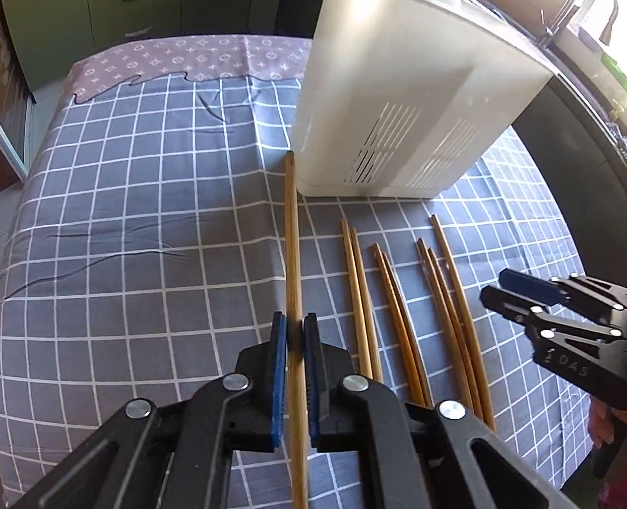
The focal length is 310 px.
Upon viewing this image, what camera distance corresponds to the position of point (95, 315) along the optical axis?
0.15 meters

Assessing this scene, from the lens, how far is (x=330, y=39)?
0.12 meters

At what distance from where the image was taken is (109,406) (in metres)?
0.13

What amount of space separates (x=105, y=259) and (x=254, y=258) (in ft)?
0.33

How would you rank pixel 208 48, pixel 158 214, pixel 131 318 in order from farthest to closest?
pixel 208 48 → pixel 158 214 → pixel 131 318

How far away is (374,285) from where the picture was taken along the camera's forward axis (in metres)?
0.21

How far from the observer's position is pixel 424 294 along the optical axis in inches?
8.55

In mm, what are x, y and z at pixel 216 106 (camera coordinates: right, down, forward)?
(-85, -132, 245)

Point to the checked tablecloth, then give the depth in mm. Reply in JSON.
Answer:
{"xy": [134, 219], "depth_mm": 184}

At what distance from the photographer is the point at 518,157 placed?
13.87 inches

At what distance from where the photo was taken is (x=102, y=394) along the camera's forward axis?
0.14 metres

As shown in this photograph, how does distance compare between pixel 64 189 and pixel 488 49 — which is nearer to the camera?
pixel 488 49

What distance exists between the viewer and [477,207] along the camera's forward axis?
0.900 feet

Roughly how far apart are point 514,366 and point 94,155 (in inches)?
15.38

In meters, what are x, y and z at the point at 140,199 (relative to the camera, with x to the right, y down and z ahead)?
(-0.121, -0.038, 0.191)

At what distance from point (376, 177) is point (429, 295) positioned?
0.09 metres

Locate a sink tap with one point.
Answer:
(571, 3)

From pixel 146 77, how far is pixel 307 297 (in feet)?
0.88

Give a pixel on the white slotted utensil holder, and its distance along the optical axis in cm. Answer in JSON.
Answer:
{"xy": [396, 82], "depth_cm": 13.2}

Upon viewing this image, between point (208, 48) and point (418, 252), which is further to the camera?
point (208, 48)
